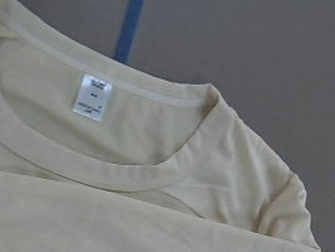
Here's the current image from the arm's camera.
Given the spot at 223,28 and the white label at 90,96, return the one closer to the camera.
the white label at 90,96

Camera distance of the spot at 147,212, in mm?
389 millimeters

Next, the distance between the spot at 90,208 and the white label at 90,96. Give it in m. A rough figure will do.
0.07 meters

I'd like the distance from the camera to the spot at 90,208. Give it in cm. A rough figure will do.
37 centimeters

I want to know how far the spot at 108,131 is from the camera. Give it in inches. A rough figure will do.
15 inches

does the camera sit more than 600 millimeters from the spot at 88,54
no

